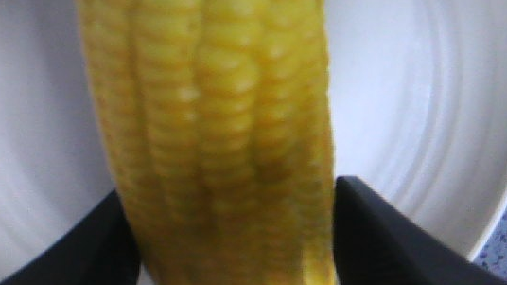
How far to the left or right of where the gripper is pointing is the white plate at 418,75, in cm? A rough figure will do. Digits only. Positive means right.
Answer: 6
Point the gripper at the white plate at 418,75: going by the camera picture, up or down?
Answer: up
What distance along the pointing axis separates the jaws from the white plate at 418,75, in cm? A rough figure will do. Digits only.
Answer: 5
